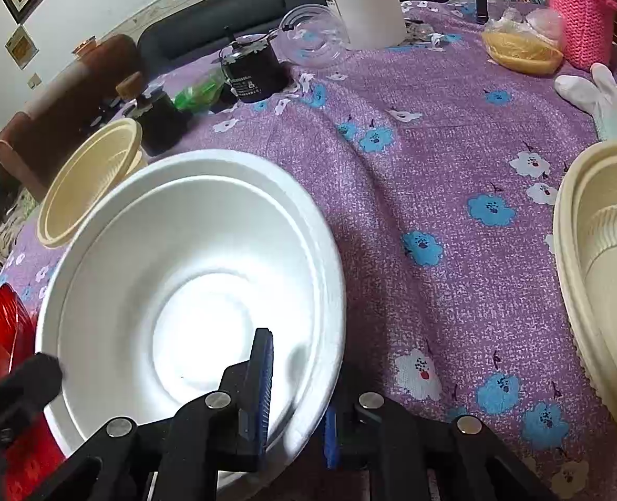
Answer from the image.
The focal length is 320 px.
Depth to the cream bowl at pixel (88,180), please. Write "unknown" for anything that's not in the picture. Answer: 289 mm
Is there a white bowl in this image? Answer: yes
